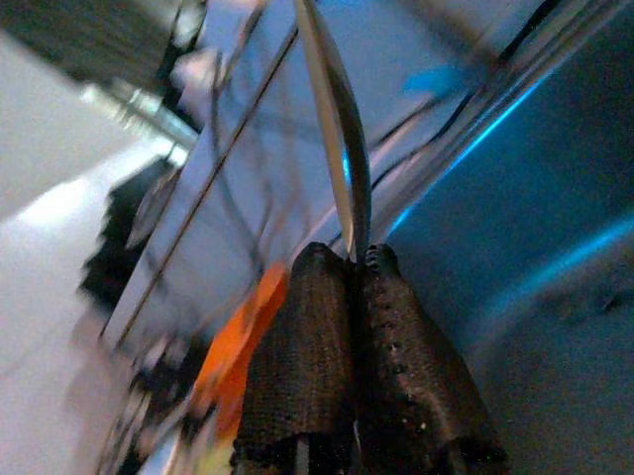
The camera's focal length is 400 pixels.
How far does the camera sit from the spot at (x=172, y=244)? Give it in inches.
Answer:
~24.4 inches
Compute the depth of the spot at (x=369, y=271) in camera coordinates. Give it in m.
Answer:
~0.082 meters
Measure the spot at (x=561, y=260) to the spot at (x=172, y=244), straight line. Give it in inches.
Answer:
~20.5 inches
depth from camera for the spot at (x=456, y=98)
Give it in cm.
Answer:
~39.2 centimeters
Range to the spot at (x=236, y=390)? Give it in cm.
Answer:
~40.2 centimeters
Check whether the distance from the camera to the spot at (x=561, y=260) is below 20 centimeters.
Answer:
No
